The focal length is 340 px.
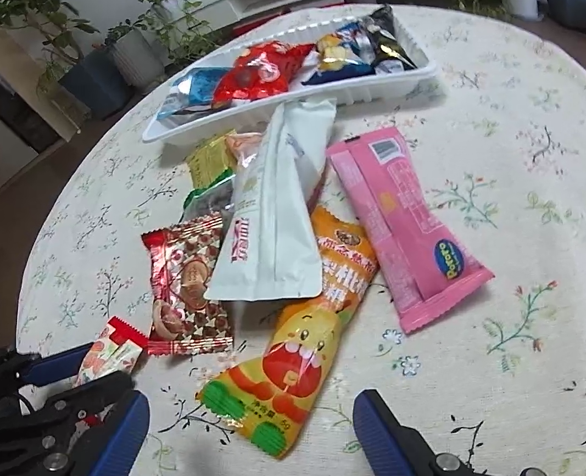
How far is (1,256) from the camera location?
5.868ft

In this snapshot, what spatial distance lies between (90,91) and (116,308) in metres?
2.54

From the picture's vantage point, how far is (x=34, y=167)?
267.3 centimetres

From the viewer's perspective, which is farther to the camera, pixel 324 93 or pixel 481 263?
pixel 324 93

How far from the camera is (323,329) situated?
13.3 centimetres

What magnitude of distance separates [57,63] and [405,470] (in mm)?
2990

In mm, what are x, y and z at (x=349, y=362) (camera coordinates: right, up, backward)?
(26, -54, -141)

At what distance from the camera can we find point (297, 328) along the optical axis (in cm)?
13.0

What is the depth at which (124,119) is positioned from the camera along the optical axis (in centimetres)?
48.8

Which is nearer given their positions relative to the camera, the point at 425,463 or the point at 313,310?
the point at 425,463

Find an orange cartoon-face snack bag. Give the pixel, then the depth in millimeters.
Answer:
[292,365], 124 millimeters

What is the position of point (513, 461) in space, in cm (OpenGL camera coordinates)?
(9.1, -7.8, -8.8)

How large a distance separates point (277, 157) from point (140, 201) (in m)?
0.18

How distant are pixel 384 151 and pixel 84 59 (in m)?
2.52

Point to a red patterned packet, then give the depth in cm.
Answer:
(188, 283), 16.5 cm

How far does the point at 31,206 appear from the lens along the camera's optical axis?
6.545 feet

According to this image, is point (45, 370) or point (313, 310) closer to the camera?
point (313, 310)

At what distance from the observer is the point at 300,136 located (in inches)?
8.16

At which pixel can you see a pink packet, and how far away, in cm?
(407,228), 14.7 cm

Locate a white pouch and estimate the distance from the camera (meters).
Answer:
[275, 222], 0.158 meters

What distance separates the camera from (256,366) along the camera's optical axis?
0.12 metres
